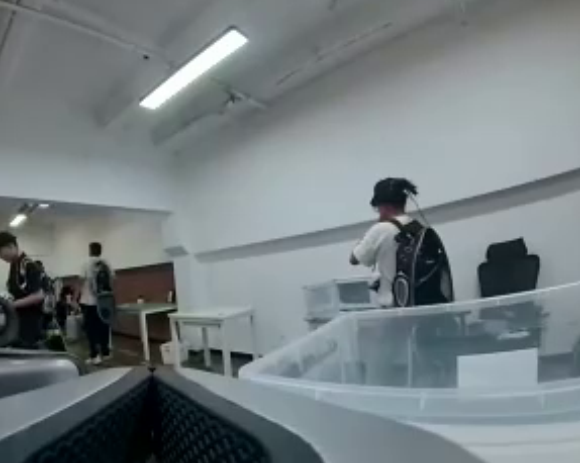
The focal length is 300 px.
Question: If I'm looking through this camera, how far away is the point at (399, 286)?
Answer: Its depth is about 167 centimetres.

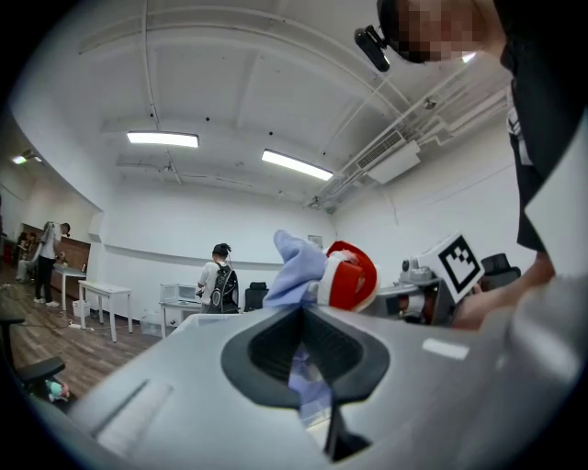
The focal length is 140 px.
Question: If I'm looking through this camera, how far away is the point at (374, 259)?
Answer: Its depth is about 258 centimetres.

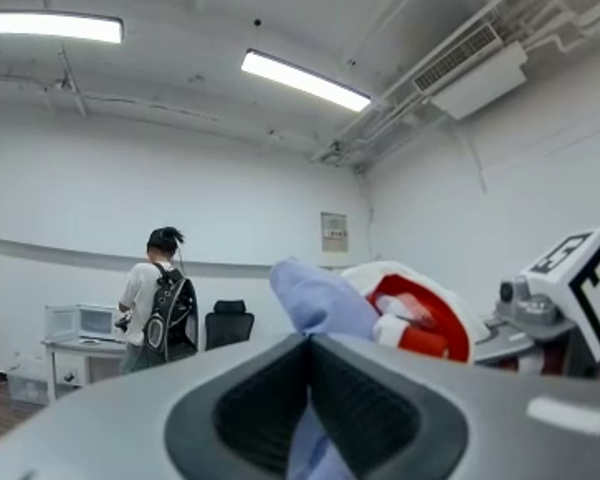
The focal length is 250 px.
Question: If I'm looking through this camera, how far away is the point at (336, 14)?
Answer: Its depth is about 163 centimetres.

